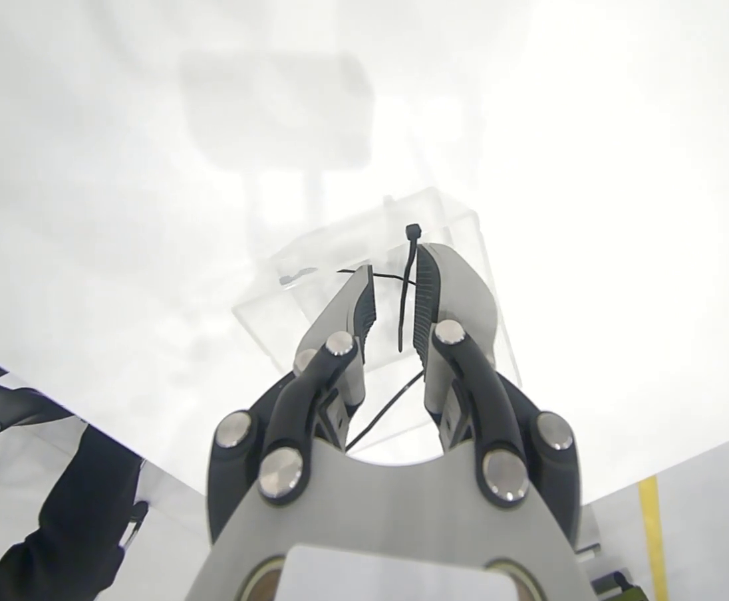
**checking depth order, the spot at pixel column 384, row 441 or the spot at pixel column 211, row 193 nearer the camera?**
spot at pixel column 211, row 193

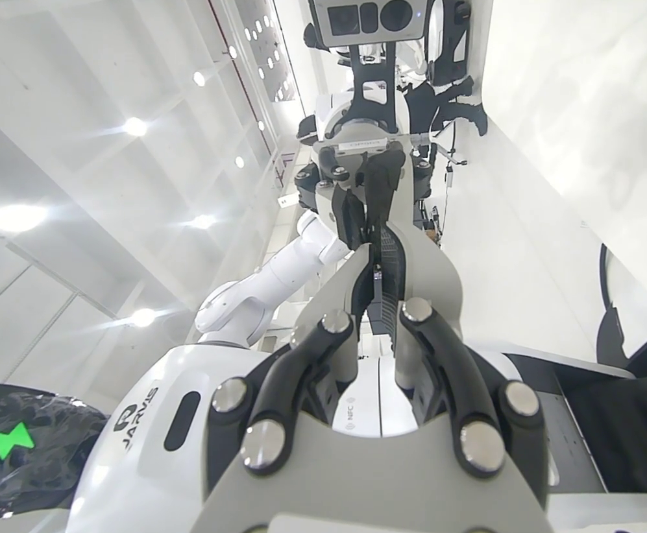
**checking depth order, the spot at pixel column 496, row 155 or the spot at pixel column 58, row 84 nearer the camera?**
spot at pixel column 496, row 155

